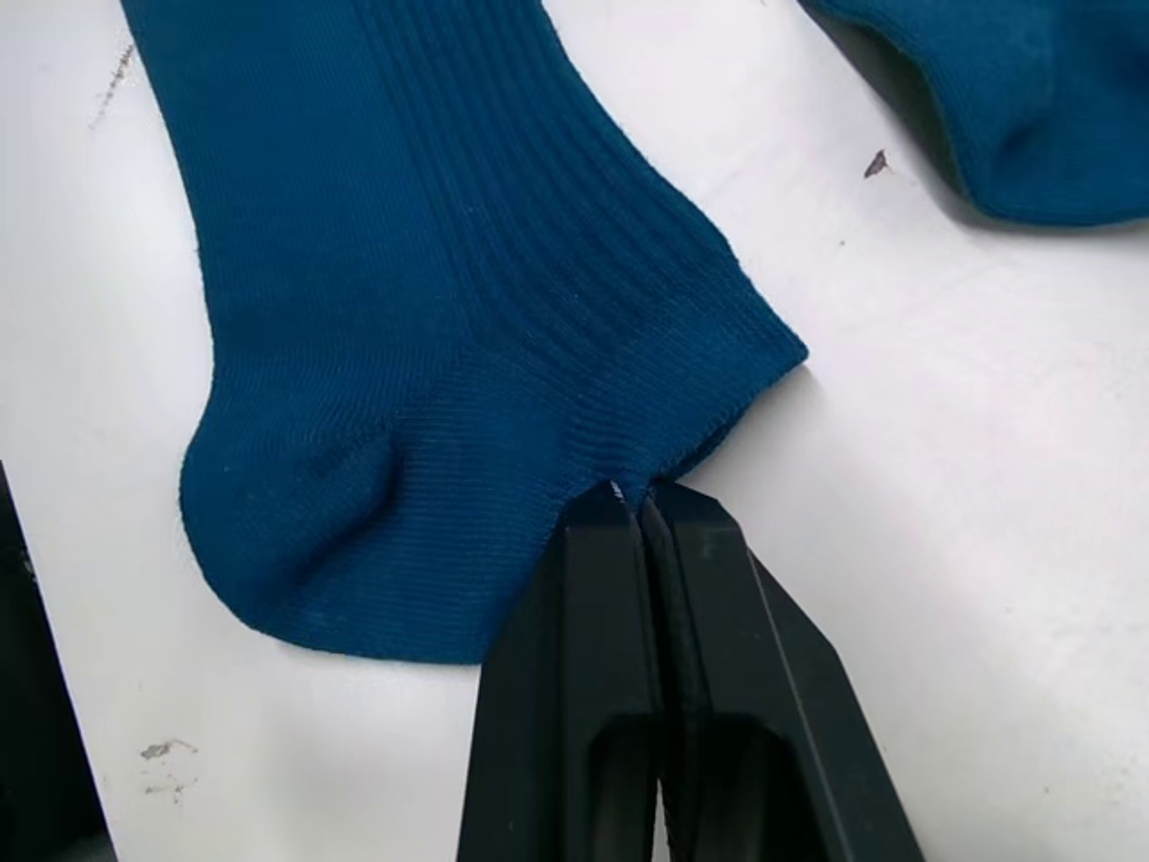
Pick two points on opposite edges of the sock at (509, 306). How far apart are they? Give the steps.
Physical size ≈ 8.8 cm
Endpoints: (215, 340), (745, 280)
Apparent size = √((745 − 215)² + (340 − 280)²) = 533 px
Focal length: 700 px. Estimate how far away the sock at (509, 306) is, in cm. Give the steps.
Depth = focal length × physical size / apparent size = 700 × 8.8 / 533 = 11.6 cm
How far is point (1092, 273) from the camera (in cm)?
12.4
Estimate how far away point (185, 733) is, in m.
0.11
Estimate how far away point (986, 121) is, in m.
0.12
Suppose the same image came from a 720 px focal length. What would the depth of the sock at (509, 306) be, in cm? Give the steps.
Depth = focal length × physical size / apparent size = 720 × 8.8 / 533 = 11.9 cm
